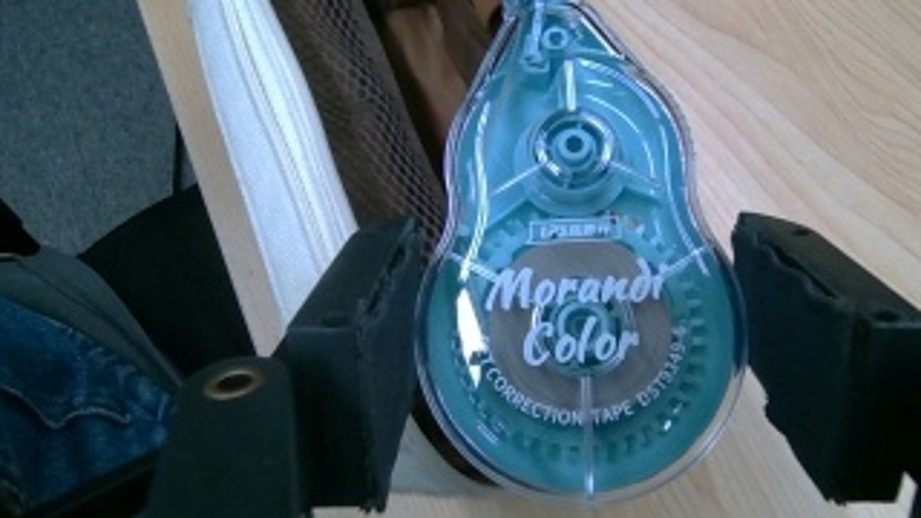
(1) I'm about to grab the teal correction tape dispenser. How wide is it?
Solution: 0.038 metres
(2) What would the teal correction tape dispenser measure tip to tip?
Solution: 0.062 metres
